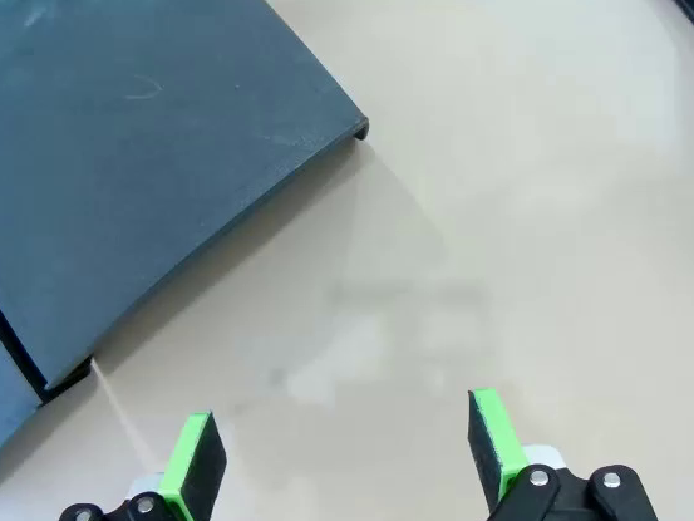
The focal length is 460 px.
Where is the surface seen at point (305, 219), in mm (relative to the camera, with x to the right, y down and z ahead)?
(-24, -24, 259)

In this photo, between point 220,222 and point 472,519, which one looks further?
point 472,519

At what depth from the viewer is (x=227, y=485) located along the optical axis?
24.2cm

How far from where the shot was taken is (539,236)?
239mm

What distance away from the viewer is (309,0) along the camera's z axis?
0.928 feet

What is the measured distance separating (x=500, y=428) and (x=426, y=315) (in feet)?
0.438

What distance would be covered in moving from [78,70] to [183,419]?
208 mm

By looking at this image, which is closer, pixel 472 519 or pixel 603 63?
pixel 472 519

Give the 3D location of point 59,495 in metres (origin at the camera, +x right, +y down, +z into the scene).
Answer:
(-0.212, 0.170, 0.256)

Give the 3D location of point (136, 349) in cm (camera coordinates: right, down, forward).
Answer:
(-13.3, 5.5, 26.2)

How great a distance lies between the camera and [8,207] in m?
0.196

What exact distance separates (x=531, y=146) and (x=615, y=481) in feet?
0.681

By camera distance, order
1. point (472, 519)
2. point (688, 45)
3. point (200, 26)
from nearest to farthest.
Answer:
point (200, 26) < point (472, 519) < point (688, 45)

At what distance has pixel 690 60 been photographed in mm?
239

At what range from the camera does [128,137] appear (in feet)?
0.645

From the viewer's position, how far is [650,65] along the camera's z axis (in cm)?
24.3

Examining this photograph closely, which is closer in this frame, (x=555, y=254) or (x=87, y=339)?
(x=87, y=339)

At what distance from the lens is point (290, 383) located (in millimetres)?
246

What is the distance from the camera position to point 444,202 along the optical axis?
0.249 m

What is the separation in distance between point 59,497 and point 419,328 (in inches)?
11.28

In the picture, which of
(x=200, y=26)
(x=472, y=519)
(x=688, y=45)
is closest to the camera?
(x=200, y=26)

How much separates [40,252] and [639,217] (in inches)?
13.15

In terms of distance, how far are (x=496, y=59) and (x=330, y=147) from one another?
13.9 cm
